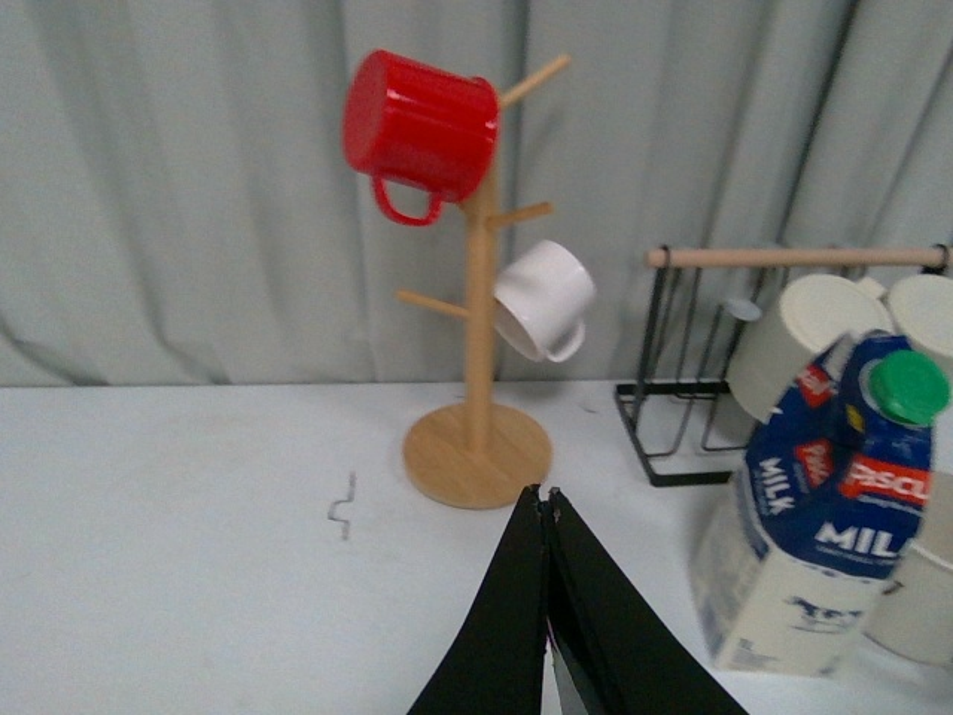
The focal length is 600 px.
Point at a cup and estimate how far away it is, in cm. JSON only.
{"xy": [422, 125], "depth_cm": 31.7}
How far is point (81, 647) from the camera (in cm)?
36.1
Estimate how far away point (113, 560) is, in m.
0.416
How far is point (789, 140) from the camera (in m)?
0.472
